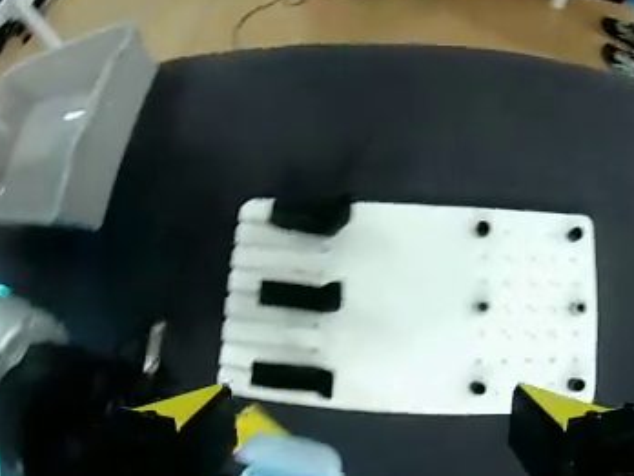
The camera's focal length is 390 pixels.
What's the depth of the white board at (429, 309) in this frame (inches)? A rough figure will do. Format: JSON
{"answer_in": 11}

What's the depth of pixel (283, 402) in this frame (inches)? A rough figure will do. Format: JSON
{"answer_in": 11}

What's the depth of pixel (574, 294) in this frame (inches)? A rough figure will do. Format: JSON
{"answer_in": 10}

What's the depth of pixel (263, 95) in this frame (inches)? A rough figure will do. Format: JSON
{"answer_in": 15}

What's the depth of pixel (507, 416) in this frame (inches)? A rough figure will do. Format: JSON
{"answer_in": 9}

